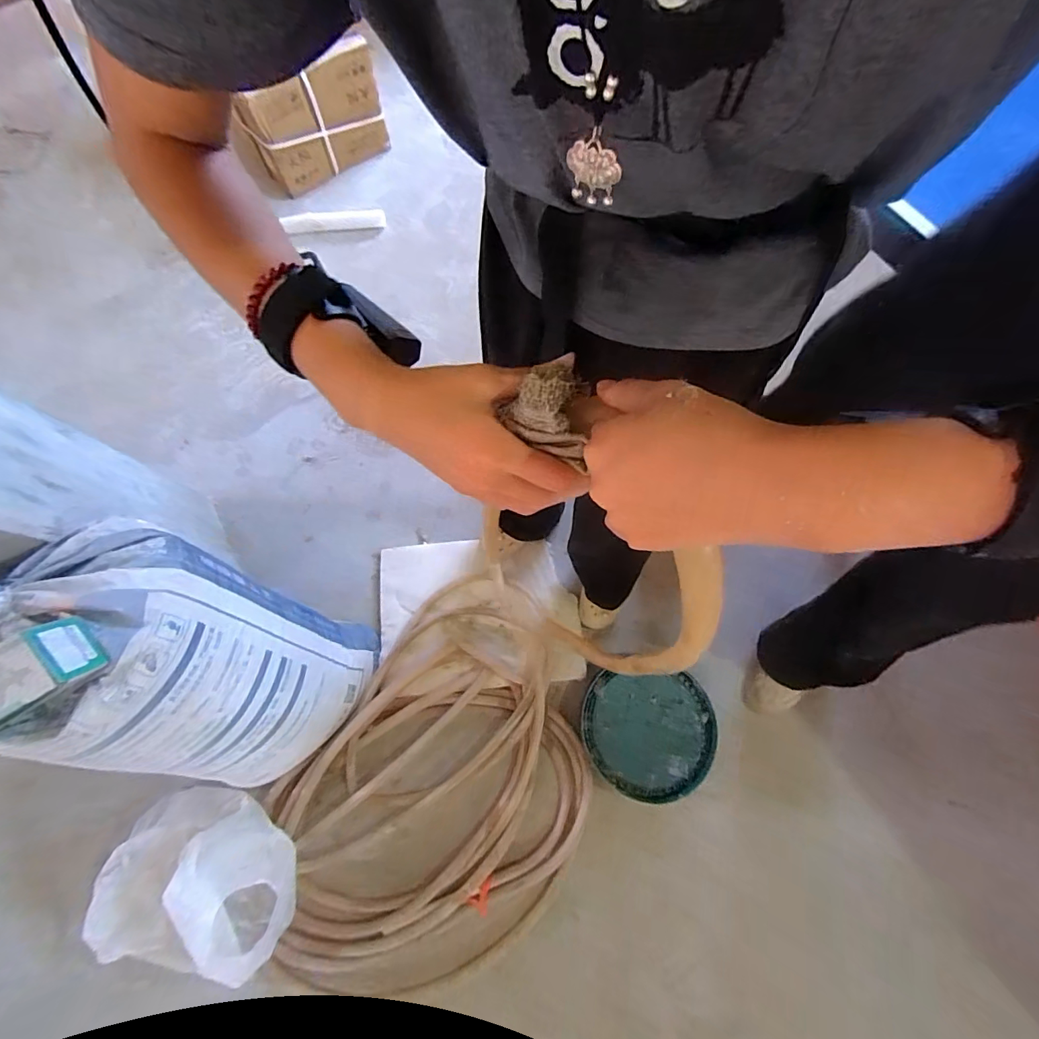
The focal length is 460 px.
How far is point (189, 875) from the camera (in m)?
0.83
